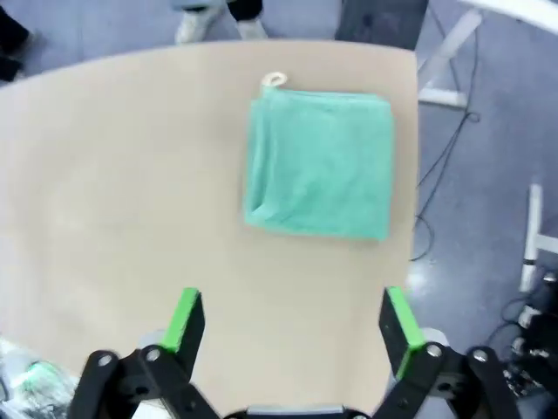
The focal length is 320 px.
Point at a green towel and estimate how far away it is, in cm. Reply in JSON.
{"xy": [318, 165], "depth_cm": 36.0}
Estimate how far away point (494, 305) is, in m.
1.212
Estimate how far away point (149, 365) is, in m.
0.087
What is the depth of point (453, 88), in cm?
118.9
